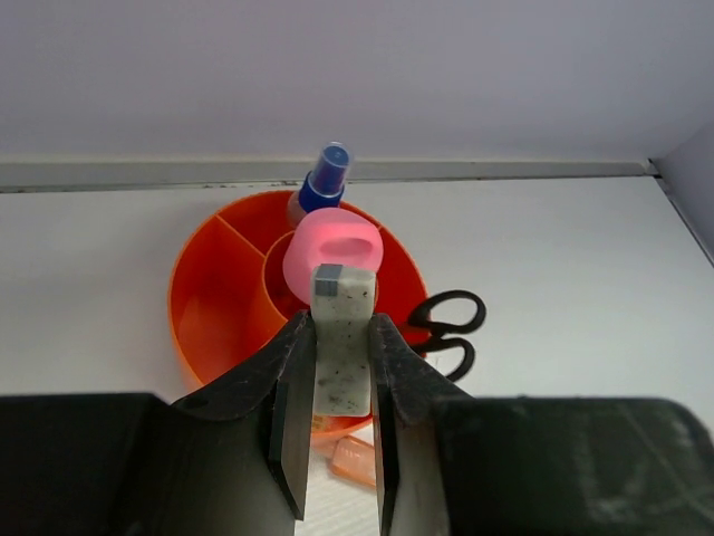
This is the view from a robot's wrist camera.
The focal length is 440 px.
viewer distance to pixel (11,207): 29.9 centimetres.
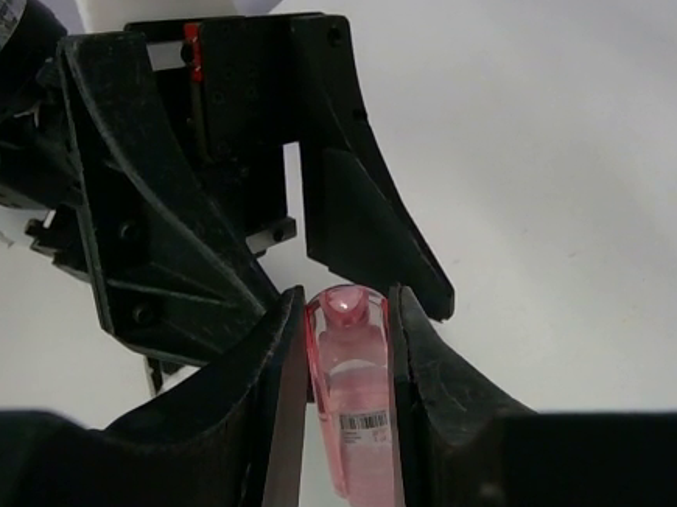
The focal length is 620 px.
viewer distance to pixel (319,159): 23.6 centimetres.
